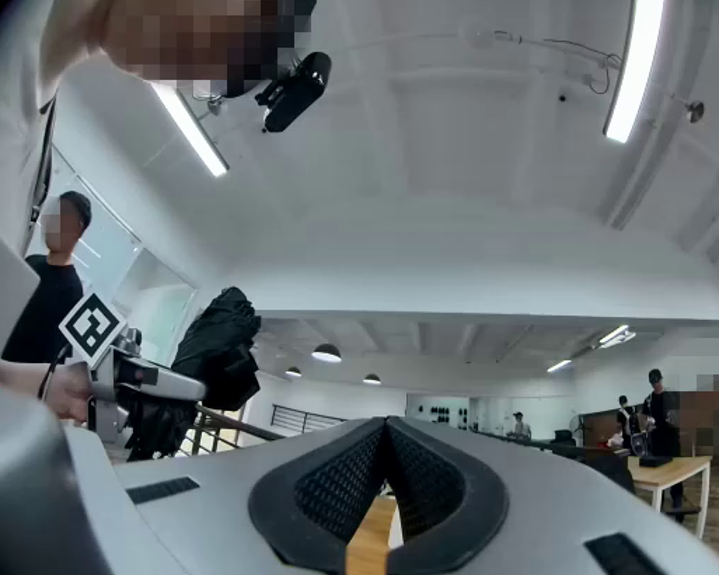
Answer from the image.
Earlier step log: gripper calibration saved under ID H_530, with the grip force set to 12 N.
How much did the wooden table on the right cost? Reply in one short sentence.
I can't tell what the table cost from this photo.
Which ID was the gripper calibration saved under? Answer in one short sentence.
The gripper calibration was saved under ID H_530.
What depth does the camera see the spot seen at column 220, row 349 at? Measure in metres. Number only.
0.25
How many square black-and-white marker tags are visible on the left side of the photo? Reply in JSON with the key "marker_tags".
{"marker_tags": 1}
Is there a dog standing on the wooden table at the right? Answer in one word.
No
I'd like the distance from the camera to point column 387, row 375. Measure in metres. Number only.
6.81
